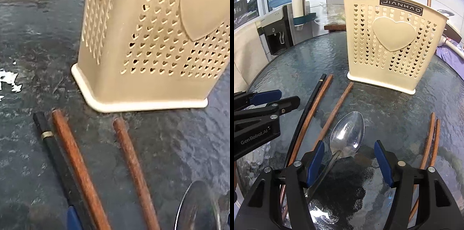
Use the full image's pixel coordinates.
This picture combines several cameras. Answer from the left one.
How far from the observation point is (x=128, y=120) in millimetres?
215

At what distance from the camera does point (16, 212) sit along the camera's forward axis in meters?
0.132

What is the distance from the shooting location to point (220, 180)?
0.663ft

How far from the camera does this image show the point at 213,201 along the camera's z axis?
0.605ft

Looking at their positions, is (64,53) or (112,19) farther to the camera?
(64,53)

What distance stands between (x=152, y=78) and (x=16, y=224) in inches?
5.69

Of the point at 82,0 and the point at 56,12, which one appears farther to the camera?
the point at 82,0

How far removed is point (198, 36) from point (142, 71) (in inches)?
2.09

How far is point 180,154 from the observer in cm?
20.8

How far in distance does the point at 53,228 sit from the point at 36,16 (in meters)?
0.266

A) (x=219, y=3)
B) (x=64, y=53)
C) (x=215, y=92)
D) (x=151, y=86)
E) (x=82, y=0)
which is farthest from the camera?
(x=82, y=0)

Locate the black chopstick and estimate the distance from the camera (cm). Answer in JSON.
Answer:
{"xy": [58, 154], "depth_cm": 16.5}

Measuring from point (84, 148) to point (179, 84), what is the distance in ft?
0.337

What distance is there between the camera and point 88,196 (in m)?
0.150

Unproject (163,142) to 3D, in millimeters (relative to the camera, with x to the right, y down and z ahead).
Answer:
(39, 21, 210)

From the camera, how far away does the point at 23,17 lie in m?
0.302

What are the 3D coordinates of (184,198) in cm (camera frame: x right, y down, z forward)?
(5.1, 5.4, 17.5)

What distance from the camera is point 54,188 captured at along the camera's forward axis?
0.150 meters

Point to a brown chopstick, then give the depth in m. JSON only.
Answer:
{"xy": [80, 169], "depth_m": 0.160}
